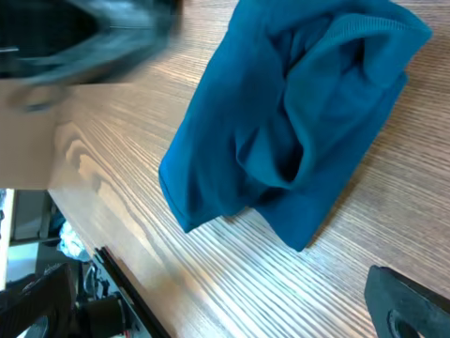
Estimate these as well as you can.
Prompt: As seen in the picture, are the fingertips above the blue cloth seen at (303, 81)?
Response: no

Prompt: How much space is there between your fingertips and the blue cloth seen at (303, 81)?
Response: 18 centimeters

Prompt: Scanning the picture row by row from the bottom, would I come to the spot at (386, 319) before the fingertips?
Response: yes

